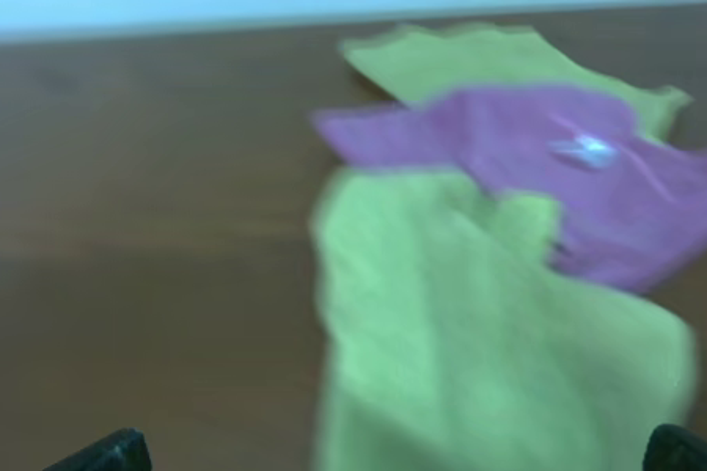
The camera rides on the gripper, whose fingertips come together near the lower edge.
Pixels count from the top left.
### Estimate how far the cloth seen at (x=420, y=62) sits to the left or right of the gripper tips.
right by 2.3 centimeters

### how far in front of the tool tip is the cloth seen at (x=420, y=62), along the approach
40.4 centimeters

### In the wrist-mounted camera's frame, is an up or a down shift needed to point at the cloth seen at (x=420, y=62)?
up

